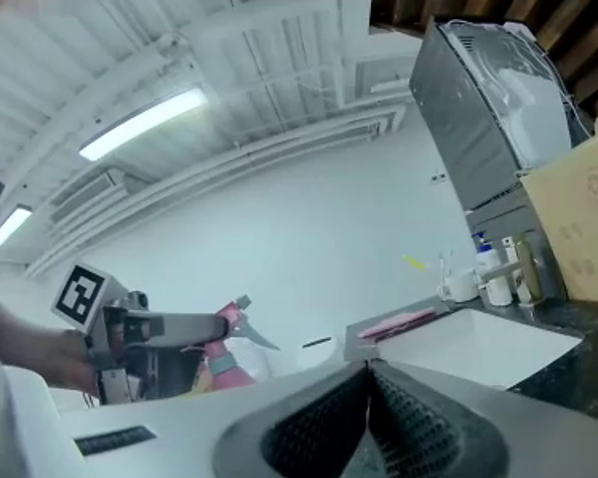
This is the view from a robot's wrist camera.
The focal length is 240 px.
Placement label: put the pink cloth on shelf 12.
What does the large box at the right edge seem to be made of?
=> Brown cardboard.
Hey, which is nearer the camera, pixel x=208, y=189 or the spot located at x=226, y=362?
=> spot located at x=226, y=362
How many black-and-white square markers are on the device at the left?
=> There is one black-and-white square marker in view.
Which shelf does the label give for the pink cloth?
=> Shelf 12.
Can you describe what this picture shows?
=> A tilted wide-angle view from a gripper shows a white-walled room with a sink and bottles on a dark counter, a cardboard box, a hand at the left beside a device with a square marker, and lights on the ceiling.
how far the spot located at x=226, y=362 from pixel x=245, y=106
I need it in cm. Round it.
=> 264
